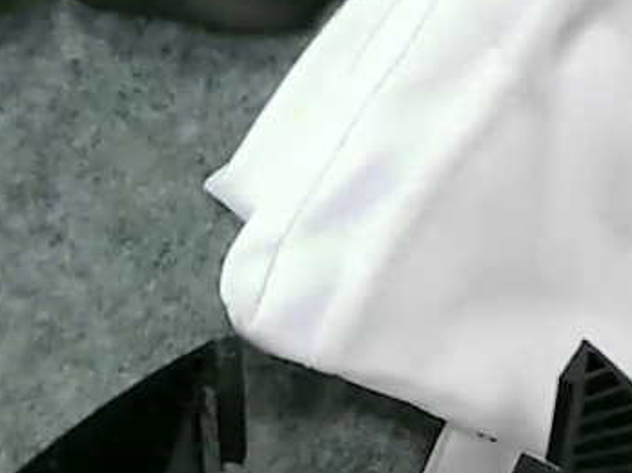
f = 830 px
1. Need depth of point [387, 468] from the camera.
Approx. 16.1 cm.
2. How far back from the lens is point [611, 321]?
Approx. 15.7 cm.
3. Point [620, 295] is how far from point [578, 182]?
Approx. 2.4 cm.
4. How far does point [620, 295] lie from the point of view of this shot?
Approx. 15.8 cm.
5. Estimate the distance between the camera and point [57, 297].
Approx. 14.5 cm.
6. Need depth of point [578, 182] from the camera.
Approx. 15.1 cm.
7. Can you tell how far point [326, 233] is from the camera?
Approx. 13.5 cm.
